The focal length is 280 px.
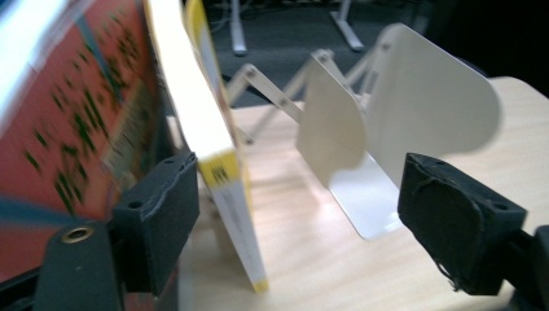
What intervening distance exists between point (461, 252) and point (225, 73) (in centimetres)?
156.9

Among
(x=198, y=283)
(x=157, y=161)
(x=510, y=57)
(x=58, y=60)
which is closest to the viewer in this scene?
(x=58, y=60)

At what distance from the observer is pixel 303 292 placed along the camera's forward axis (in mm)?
275

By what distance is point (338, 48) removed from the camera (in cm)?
175.5

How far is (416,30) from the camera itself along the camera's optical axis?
1943 millimetres

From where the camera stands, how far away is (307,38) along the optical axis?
1824 millimetres

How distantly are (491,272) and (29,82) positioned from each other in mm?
142

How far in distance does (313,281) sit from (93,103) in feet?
0.81

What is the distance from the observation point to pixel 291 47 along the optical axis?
68.68 inches

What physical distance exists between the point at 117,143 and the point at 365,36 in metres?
2.02

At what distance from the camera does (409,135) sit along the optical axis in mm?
317

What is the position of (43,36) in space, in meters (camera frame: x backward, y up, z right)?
(-0.099, 0.042, -0.082)

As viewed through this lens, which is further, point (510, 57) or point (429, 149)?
point (510, 57)

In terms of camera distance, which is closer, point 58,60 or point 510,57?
point 58,60

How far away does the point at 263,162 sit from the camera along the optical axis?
1.233 ft

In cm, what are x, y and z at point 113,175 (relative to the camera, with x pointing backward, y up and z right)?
(-14.6, -1.0, -8.4)

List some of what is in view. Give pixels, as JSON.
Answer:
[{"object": "yellow book", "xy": [214, 161]}]

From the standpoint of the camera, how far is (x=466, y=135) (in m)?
0.25
